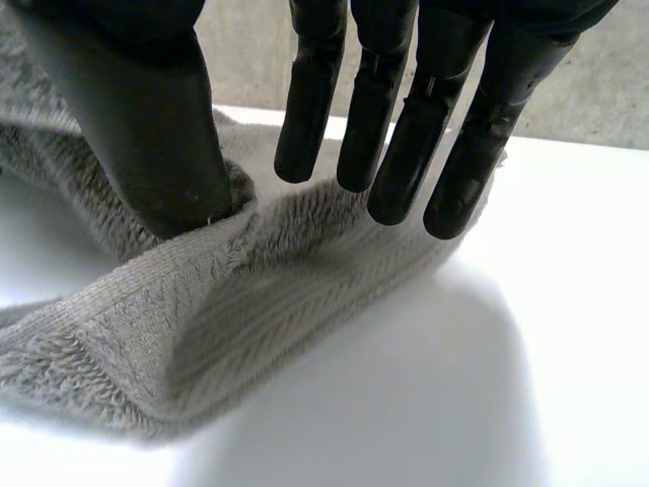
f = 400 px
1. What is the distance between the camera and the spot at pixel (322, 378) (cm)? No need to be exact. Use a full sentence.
The camera sees the spot at pixel (322, 378) at a depth of 25 centimeters.
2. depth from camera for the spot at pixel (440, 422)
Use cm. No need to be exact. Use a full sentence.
In camera coordinates, the spot at pixel (440, 422) has a depth of 23 centimeters.
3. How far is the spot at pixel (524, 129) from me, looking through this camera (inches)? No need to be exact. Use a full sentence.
Measured from the camera, the spot at pixel (524, 129) is 24 inches away.
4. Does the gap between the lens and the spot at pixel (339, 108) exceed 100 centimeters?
no
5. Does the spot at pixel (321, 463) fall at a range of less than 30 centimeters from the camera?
yes
